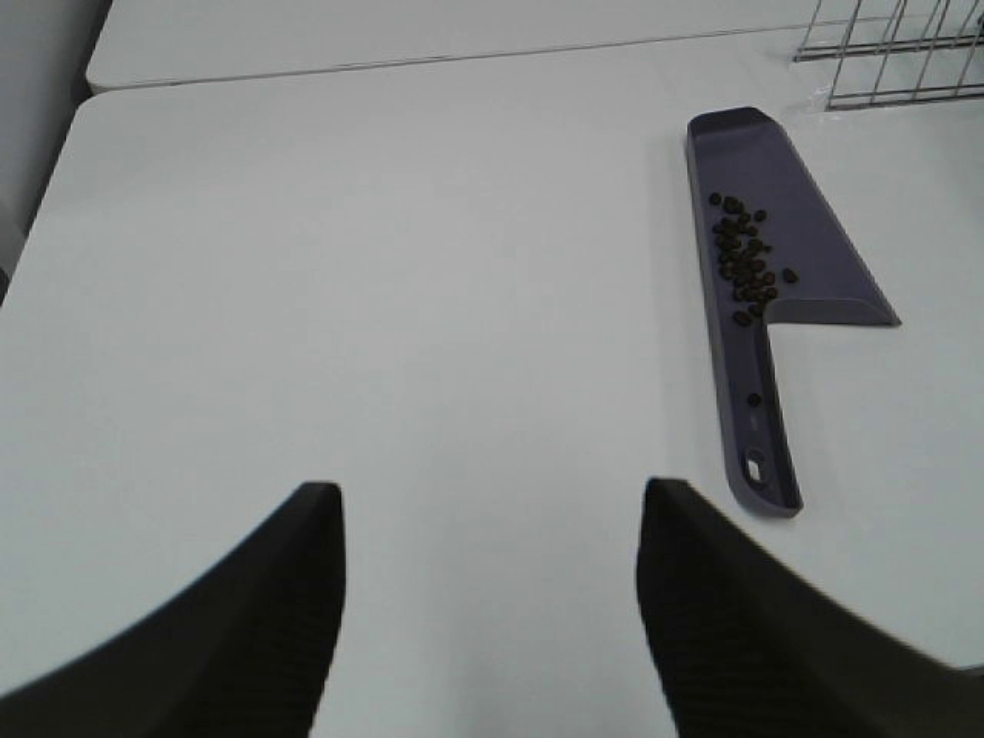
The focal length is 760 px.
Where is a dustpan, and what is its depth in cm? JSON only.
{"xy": [767, 216], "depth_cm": 54.5}
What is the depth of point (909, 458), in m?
0.416
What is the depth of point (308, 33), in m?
0.732
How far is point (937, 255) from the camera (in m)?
0.519
